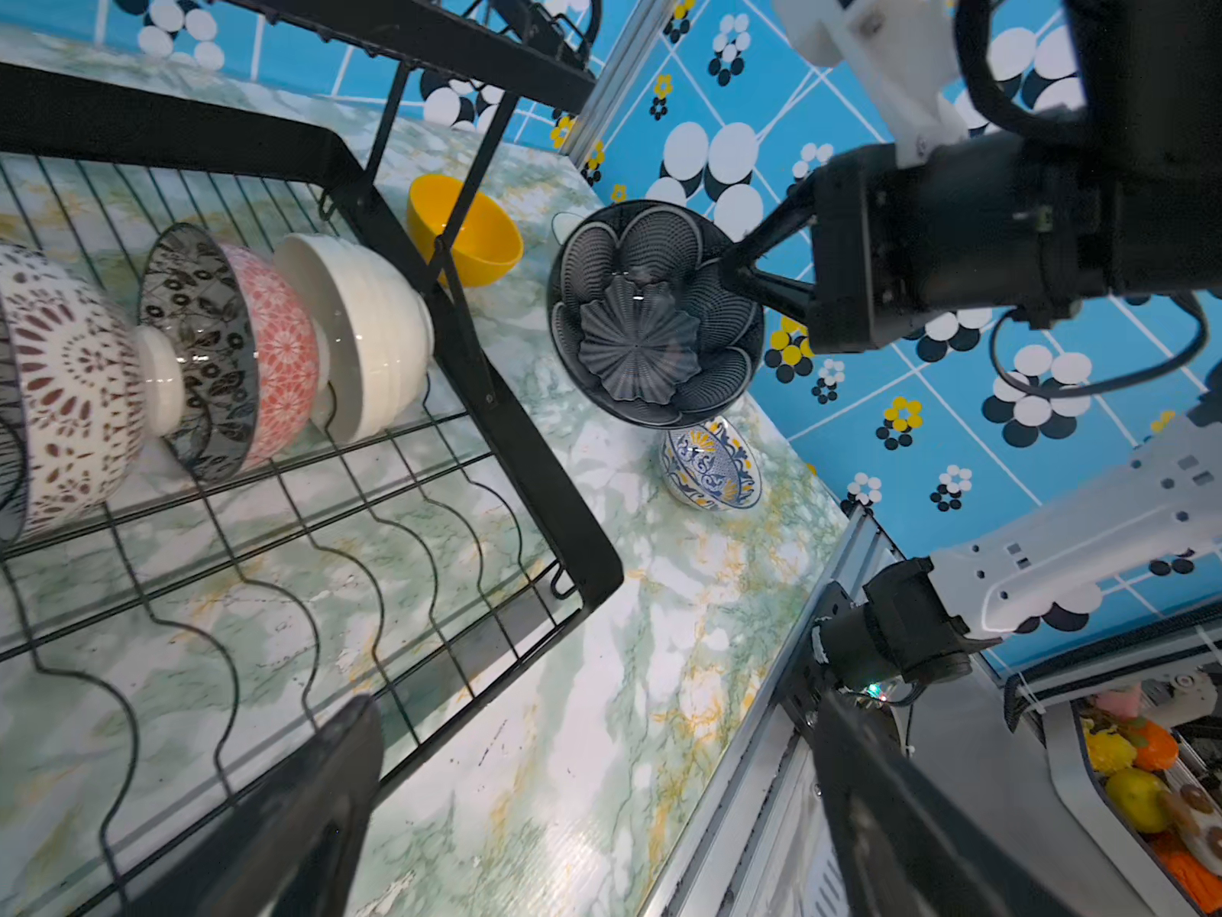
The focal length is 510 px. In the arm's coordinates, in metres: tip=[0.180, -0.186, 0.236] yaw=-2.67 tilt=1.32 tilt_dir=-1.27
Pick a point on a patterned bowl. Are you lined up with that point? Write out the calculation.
Patterned bowl: pixel (38, 380)
Spot straight below the gripper: (305, 879)
Gap right in the picture: about -0.152 m
Gap up in the picture: about 0.103 m
Picture right, in the arm's axes = (cos(yaw), sin(yaw)) = (cos(-2.67), sin(-2.67)) = (-0.891, -0.454)
Picture up, in the arm's axes = (-sin(yaw), cos(yaw)) = (0.454, -0.891)
Move = gap right * picture right + gap up * picture up = -0.152 * (-0.891, -0.454) + 0.103 * (0.454, -0.891) = (0.182, -0.023) m
Goal = tip + move = (0.180, -0.186) + (0.182, -0.023) = (0.362, -0.209) m
Distance to move = sqrt(0.182^2 + (-0.023)^2) = 0.183 m
Lined up (within 0.02 m)? 0.183 >= 0.02, so no
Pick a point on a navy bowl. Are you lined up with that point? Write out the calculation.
Navy bowl: pixel (649, 318)
Spot straight below the gripper: (305, 879)
Gap right in the picture: about 0.065 m
Gap up in the picture: about 0.226 m
Picture right, in the arm's axes = (cos(yaw), sin(yaw)) = (cos(-2.67), sin(-2.67)) = (-0.891, -0.454)
Picture up, in the arm's axes = (-sin(yaw), cos(yaw)) = (0.454, -0.891)
Move = gap right * picture right + gap up * picture up = 0.065 * (-0.891, -0.454) + 0.226 * (0.454, -0.891) = (0.045, -0.231) m
Goal = tip + move = (0.180, -0.186) + (0.045, -0.231) = (0.225, -0.417) m
Distance to move = sqrt(0.045^2 + (-0.231)^2) = 0.235 m
Lined up (within 0.02 m)? 0.235 >= 0.02, so no
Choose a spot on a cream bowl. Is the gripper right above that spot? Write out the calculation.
Cream bowl: pixel (362, 333)
Spot straight below the gripper: (305, 879)
Gap right in the picture: about -0.070 m, ignoring height (the point only appears right of the landing spot because of the viewpoint)
Gap up in the picture: about 0.192 m
Picture right, in the arm's axes = (cos(yaw), sin(yaw)) = (cos(-2.67), sin(-2.67)) = (-0.891, -0.454)
Picture up, in the arm's axes = (-sin(yaw), cos(yaw)) = (0.454, -0.891)
Move = gap right * picture right + gap up * picture up = -0.070 * (-0.891, -0.454) + 0.192 * (0.454, -0.891) = (0.150, -0.139) m
Goal = tip + move = (0.180, -0.186) + (0.150, -0.139) = (0.330, -0.325) m
Distance to move = sqrt(0.150^2 + (-0.139)^2) = 0.205 m
Lined up (within 0.02 m)? 0.205 >= 0.02, so no
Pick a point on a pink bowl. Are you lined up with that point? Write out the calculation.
Pink bowl: pixel (276, 358)
Spot straight below the gripper: (305, 879)
Gap right in the picture: about -0.097 m
Gap up in the picture: about 0.157 m
Picture right, in the arm's axes = (cos(yaw), sin(yaw)) = (cos(-2.67), sin(-2.67)) = (-0.891, -0.454)
Picture up, in the arm's axes = (-sin(yaw), cos(yaw)) = (0.454, -0.891)
Move = gap right * picture right + gap up * picture up = -0.097 * (-0.891, -0.454) + 0.157 * (0.454, -0.891) = (0.158, -0.096) m
Goal = tip + move = (0.180, -0.186) + (0.158, -0.096) = (0.338, -0.282) m
Distance to move = sqrt(0.158^2 + (-0.096)^2) = 0.185 m
Lined up (within 0.02 m)? 0.185 >= 0.02, so no
